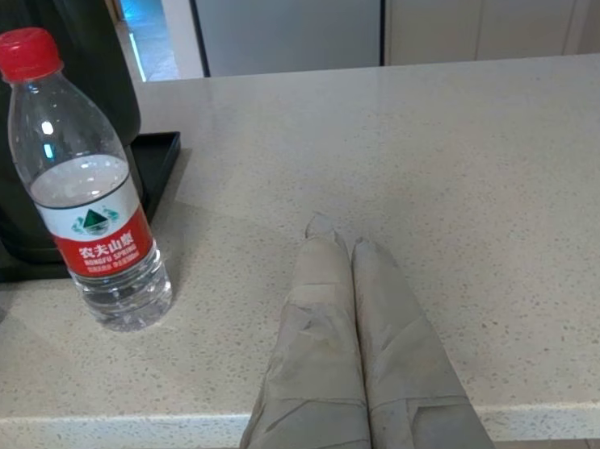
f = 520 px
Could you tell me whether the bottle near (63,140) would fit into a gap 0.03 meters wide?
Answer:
No
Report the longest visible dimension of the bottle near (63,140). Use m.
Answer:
About 0.202 meters
